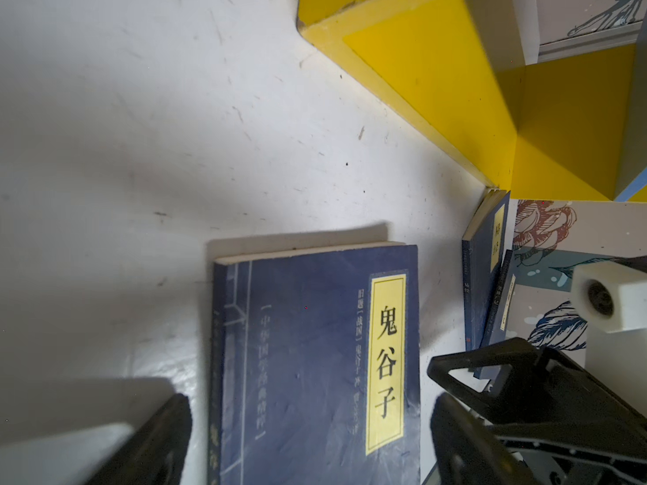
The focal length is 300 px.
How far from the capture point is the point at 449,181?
0.284 metres

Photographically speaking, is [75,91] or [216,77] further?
[216,77]

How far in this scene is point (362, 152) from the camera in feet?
0.527

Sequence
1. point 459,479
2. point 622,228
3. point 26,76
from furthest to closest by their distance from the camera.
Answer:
point 622,228 → point 459,479 → point 26,76

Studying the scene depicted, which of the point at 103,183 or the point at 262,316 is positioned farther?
the point at 262,316

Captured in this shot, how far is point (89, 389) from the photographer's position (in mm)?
75

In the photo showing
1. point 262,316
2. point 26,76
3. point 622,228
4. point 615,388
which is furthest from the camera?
point 622,228

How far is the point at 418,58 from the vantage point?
0.571ft

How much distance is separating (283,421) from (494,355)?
6.95 inches

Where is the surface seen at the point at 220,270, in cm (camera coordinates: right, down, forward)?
(-3.4, 0.9, 9.8)

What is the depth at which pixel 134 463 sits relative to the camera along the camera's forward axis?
2.61 inches

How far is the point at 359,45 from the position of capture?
5.01 inches

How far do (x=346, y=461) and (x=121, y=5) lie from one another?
0.624ft

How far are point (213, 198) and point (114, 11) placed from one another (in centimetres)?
4.9

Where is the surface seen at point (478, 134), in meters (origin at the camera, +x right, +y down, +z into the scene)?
(0.154, -0.101, 0.304)

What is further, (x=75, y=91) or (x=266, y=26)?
(x=266, y=26)

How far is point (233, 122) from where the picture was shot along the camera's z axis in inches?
3.83

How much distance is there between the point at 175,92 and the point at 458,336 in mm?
393

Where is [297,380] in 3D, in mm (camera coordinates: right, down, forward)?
(-11, 54, 126)

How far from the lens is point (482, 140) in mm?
315

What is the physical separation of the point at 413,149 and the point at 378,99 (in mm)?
56

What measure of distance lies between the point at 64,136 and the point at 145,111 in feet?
0.063

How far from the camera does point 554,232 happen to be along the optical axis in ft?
2.309
